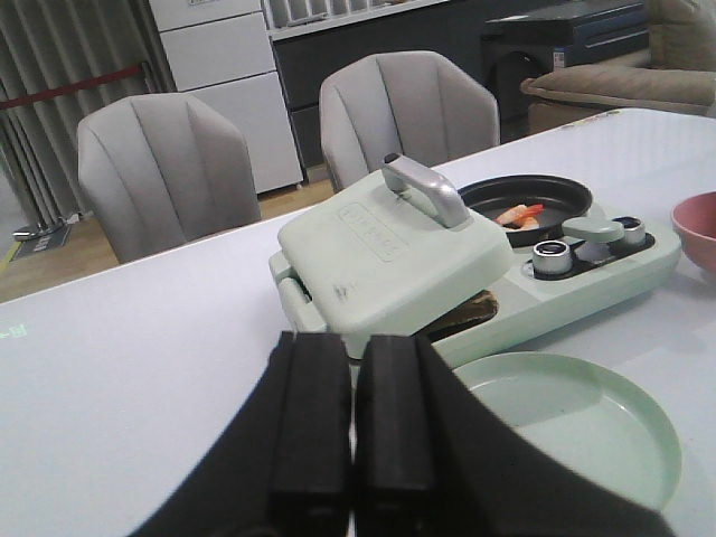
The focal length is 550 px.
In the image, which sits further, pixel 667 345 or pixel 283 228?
pixel 283 228

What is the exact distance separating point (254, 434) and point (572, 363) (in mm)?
422

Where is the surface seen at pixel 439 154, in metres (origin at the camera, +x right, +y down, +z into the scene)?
(0.219, -0.243, 1.502)

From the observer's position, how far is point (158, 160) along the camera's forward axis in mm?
1691

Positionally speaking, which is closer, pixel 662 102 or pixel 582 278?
pixel 582 278

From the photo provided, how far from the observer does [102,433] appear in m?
0.520

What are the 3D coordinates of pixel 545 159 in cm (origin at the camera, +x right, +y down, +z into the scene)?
(32.7, -14.8, 96.6)

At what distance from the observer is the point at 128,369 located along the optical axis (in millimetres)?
612

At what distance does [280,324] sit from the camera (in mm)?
634

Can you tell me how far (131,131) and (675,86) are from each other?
1.538m

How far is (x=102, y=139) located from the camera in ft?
5.203

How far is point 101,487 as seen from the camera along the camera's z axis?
18.00 inches

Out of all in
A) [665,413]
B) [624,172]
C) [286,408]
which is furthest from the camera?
[624,172]

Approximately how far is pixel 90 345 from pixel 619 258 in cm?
60.4

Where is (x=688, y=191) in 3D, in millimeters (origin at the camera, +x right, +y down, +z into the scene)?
(444, -70, 746)

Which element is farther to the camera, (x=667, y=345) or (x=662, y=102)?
(x=662, y=102)

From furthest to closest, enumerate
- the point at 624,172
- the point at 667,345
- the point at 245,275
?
the point at 624,172 → the point at 245,275 → the point at 667,345

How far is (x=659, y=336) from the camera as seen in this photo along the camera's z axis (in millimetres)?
494

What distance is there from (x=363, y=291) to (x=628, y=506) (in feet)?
1.294

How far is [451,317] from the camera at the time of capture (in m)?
0.458

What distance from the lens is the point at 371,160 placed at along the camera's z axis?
1.465 metres

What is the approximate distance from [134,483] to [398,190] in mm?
359

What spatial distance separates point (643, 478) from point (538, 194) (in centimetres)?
38.5
